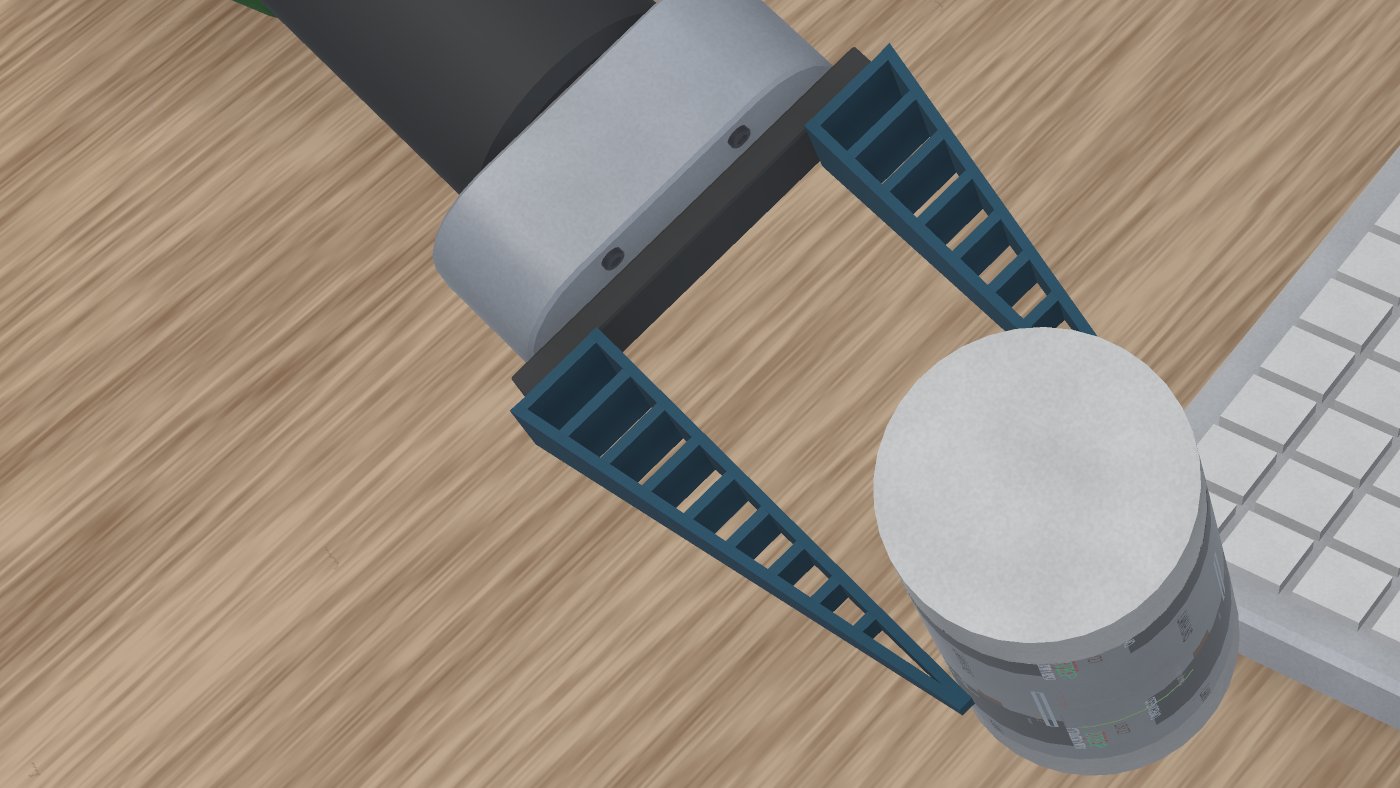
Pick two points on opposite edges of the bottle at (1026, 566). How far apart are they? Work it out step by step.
Real span ≈ 5.3 cm
Opposite edges: (918, 612), (1208, 491)
Apparent span = √((1208 − 918)² + (612 − 491)²) = 314 px
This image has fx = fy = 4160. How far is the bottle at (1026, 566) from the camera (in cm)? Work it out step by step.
Depth = focal length × real span ÷ apparent span = 4160 × 5.3 ÷ 314 = 70.2 cm
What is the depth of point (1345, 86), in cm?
103.4
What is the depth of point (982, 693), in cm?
75.7
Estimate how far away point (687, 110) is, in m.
0.799
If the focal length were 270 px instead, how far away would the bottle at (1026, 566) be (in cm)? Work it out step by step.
Depth = focal length × real span ÷ apparent span = 270 × 5.3 ÷ 314 = 4.6 cm
